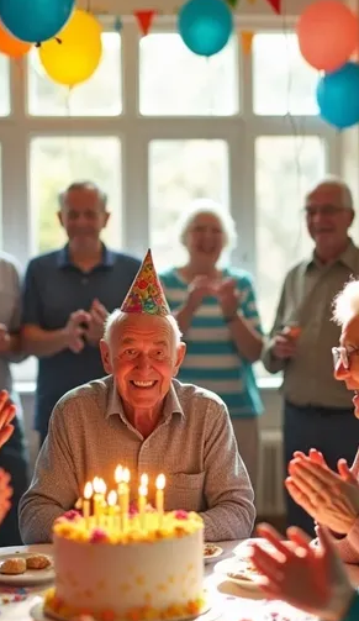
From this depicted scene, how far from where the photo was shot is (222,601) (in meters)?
2.22

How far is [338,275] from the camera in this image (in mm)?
4849

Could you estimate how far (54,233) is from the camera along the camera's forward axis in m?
6.04

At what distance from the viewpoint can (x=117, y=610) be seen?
196cm

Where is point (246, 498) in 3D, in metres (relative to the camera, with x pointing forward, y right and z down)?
(2.83, 0.17, 0.48)

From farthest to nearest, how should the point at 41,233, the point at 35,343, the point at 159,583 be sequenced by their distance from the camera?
the point at 41,233
the point at 35,343
the point at 159,583

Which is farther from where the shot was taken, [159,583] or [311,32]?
[311,32]

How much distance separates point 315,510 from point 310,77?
427 centimetres

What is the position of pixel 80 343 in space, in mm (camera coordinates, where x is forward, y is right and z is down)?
(4559, -402, 136)

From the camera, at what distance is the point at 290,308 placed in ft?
16.4

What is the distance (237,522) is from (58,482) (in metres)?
0.47

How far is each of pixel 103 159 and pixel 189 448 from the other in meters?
3.49

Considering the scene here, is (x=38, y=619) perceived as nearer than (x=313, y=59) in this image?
Yes

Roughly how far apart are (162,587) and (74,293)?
9.51 ft

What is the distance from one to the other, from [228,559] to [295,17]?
421cm

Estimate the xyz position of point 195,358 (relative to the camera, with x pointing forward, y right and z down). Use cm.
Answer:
(485, 7, 21)

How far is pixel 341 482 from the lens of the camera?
2213 mm

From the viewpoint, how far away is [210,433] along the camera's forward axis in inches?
114

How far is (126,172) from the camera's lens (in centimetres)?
610

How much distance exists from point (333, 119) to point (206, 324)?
1262 millimetres

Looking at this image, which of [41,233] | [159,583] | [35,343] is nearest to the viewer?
[159,583]

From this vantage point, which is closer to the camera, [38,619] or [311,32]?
[38,619]

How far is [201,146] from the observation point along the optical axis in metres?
6.18
